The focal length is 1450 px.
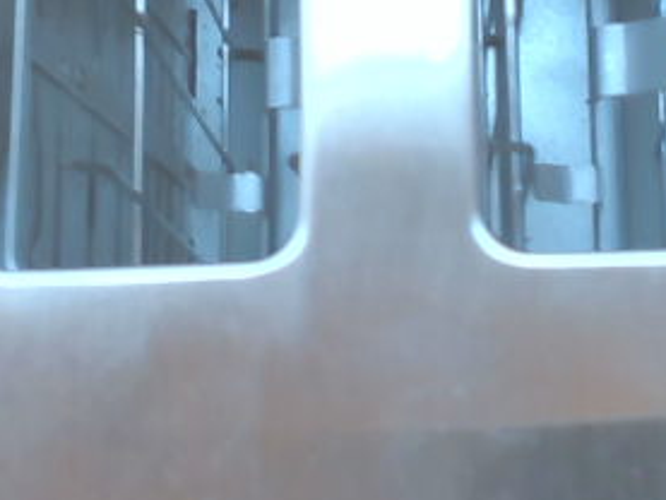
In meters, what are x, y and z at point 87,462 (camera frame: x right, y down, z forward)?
(-0.025, 0.022, 0.153)

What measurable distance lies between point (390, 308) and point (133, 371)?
0.028 meters

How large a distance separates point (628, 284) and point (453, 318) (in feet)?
0.060

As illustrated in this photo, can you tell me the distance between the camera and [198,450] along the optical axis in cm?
15.1

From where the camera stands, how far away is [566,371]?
0.149 m

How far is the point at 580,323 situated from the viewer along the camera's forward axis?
5.89 inches

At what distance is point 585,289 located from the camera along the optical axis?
150 mm

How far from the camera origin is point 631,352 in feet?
0.489

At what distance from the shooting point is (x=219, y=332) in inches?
6.02

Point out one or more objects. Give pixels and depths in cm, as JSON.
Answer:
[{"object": "toaster", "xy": [369, 414], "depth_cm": 15.0}]

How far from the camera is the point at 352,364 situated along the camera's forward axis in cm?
15.1

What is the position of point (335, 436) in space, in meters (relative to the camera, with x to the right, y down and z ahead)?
(0.000, 0.019, 0.150)

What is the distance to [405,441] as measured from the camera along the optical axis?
0.149 metres

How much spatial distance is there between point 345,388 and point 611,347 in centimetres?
2.7
